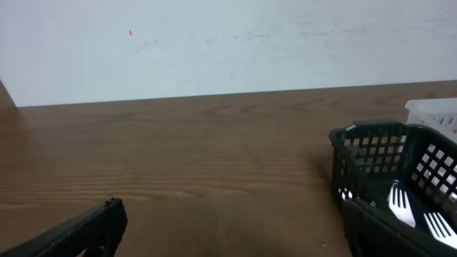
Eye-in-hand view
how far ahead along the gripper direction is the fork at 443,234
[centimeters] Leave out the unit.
10.3

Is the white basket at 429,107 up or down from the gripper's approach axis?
down

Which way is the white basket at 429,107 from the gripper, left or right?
right

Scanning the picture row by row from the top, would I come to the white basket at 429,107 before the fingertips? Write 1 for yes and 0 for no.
1

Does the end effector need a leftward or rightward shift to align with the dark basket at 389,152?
right

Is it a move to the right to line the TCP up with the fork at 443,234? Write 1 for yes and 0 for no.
1

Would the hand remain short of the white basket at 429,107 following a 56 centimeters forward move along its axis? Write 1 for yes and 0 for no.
0

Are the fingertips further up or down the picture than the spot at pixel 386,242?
up

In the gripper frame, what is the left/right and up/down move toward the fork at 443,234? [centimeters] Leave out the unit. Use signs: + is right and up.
23.1, -14.0

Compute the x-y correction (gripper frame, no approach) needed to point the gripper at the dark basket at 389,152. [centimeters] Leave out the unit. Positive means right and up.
20.9, -8.8

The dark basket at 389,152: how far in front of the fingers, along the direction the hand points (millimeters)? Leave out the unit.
187

